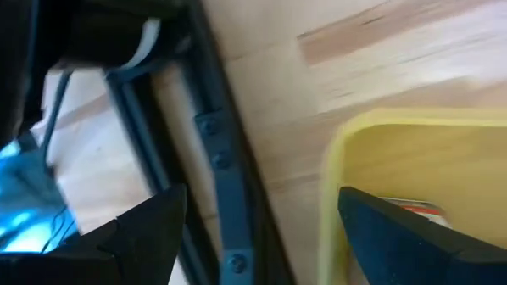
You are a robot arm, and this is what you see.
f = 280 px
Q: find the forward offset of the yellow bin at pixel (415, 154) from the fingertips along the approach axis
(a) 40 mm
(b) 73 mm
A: a
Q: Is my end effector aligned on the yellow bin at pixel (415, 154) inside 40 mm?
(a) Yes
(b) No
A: b
